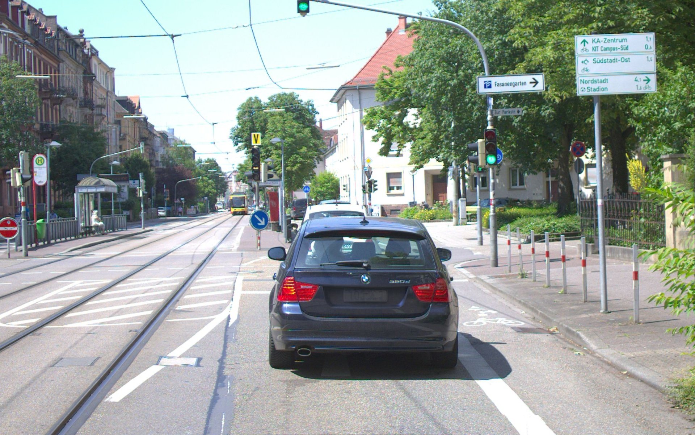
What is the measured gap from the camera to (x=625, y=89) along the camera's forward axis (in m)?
15.6

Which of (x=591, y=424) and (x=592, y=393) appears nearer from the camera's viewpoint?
(x=591, y=424)

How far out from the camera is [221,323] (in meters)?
15.9

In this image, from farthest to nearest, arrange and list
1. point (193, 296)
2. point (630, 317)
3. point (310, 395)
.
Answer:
point (193, 296) → point (630, 317) → point (310, 395)

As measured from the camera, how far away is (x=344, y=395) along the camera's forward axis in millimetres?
10228

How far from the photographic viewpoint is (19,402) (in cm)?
970

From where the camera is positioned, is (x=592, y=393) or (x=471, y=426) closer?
(x=471, y=426)

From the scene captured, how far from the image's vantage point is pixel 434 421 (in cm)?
893

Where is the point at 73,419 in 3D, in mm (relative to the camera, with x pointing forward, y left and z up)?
(8895, 1951, -1468)

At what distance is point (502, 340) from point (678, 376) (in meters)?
3.48

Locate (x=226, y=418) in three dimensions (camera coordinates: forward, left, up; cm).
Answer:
(899, 86, -148)

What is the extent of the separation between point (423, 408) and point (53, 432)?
280 centimetres

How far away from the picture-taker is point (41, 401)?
967cm

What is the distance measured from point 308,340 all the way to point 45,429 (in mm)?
2779

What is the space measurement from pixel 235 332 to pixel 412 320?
15.5ft

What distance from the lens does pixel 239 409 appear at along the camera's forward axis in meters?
9.42

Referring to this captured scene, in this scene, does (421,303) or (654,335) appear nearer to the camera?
(421,303)

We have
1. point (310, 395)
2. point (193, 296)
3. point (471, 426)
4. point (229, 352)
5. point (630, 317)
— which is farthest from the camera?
point (193, 296)

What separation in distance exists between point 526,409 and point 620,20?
2939 cm

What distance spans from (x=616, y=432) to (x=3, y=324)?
392 inches

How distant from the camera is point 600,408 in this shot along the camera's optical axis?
30.9 feet

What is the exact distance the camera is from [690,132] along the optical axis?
22862 millimetres

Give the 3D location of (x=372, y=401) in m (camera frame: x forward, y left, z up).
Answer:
(9.82, -0.22, -1.48)
